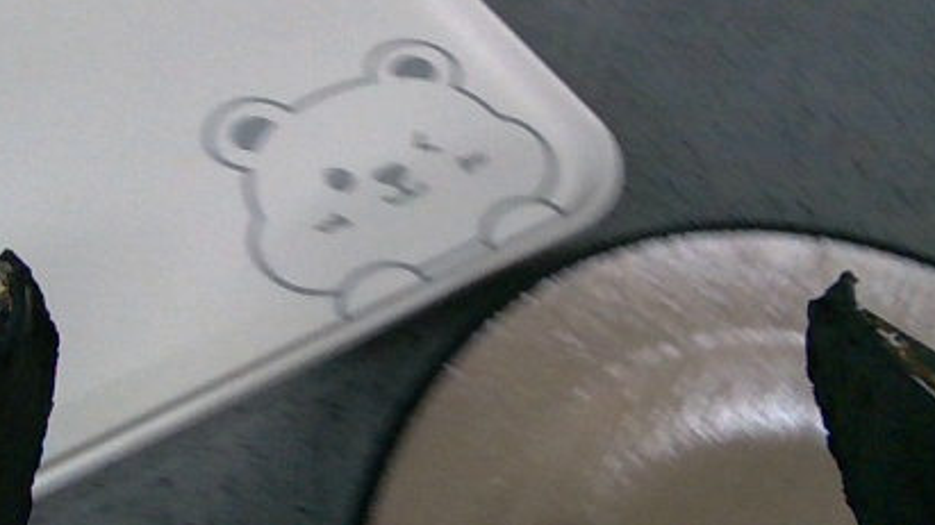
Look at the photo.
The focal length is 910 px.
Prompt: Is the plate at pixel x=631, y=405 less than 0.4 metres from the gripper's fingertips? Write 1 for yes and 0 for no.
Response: 1

